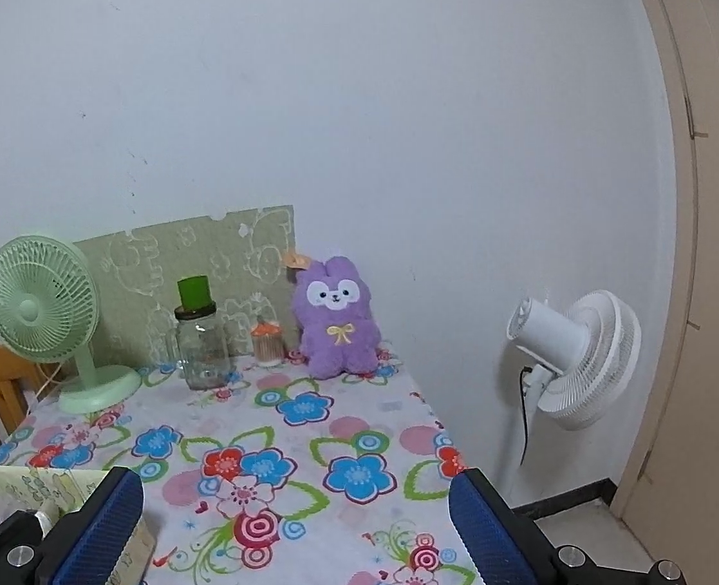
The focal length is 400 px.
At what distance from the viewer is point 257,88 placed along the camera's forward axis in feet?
2.151

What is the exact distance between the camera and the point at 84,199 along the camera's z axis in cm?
62.9

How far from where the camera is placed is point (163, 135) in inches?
25.17

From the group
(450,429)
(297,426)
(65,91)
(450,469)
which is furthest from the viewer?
(450,429)

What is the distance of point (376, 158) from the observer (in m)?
0.730

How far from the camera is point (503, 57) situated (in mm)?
722

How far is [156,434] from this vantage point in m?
0.485

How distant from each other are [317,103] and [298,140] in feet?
0.268

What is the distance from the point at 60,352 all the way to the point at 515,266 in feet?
2.946

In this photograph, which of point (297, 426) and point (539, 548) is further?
point (297, 426)

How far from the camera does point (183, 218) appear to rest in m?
0.685

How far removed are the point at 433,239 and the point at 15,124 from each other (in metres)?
0.915

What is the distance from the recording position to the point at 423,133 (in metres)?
0.734

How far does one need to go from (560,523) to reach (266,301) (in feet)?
3.948

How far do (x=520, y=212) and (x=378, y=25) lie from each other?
18.92 inches

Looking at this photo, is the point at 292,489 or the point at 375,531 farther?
the point at 292,489

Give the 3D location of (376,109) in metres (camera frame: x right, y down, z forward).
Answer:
(0.044, -0.353, 0.708)

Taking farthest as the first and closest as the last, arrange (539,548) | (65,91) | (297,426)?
(65,91)
(297,426)
(539,548)

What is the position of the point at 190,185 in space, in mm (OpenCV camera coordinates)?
(-304, -210, 674)

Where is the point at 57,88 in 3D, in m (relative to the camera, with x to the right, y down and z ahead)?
(-0.571, -0.456, 0.556)

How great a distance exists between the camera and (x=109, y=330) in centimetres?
69.7

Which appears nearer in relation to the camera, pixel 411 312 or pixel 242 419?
pixel 242 419

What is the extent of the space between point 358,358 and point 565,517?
1079 mm
